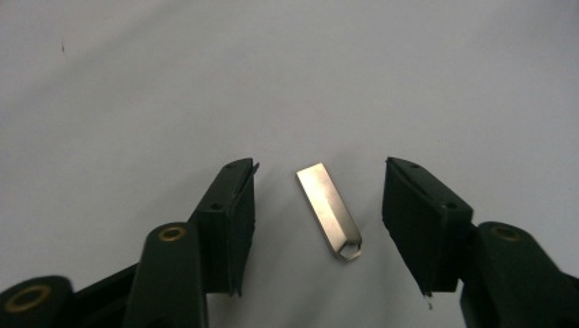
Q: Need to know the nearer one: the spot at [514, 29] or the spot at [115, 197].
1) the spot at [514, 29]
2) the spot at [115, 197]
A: 2) the spot at [115, 197]
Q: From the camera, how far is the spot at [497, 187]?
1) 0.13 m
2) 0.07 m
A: 1) 0.13 m
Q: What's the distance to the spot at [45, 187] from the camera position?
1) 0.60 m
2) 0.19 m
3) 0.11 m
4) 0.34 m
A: 3) 0.11 m
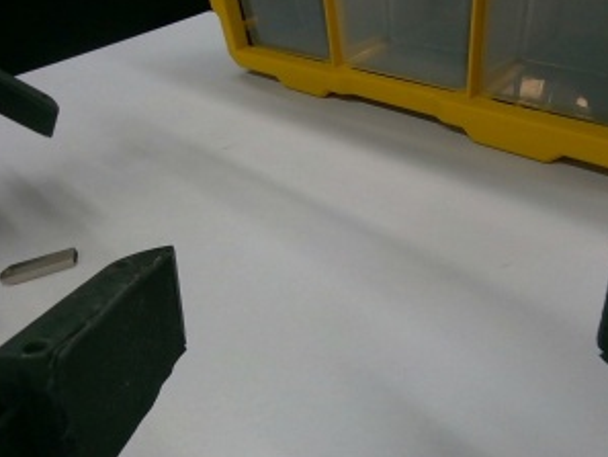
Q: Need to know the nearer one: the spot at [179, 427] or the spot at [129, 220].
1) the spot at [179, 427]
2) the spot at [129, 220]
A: 1) the spot at [179, 427]
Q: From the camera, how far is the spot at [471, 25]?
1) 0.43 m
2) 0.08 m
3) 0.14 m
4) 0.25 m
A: 4) 0.25 m
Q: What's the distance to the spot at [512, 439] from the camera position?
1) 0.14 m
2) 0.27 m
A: 1) 0.14 m
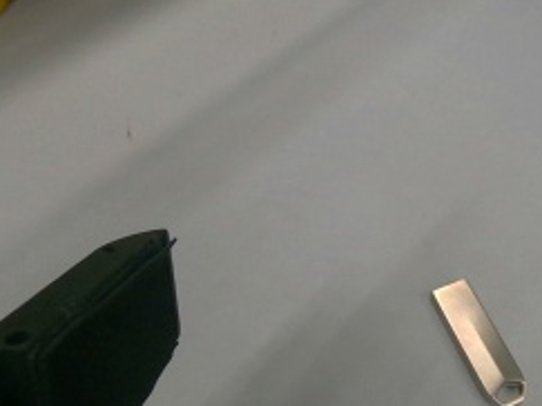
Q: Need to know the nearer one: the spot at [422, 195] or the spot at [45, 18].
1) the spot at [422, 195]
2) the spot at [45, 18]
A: 1) the spot at [422, 195]
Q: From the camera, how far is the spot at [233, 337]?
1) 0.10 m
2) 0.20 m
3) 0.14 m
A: 3) 0.14 m
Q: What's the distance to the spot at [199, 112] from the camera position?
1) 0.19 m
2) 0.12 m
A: 1) 0.19 m
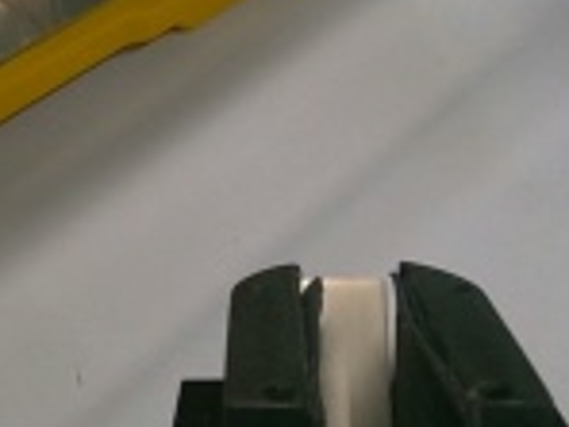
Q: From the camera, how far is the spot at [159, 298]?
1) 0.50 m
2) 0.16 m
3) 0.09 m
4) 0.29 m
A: 4) 0.29 m
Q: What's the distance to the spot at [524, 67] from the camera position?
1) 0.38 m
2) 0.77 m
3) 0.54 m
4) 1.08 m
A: 1) 0.38 m
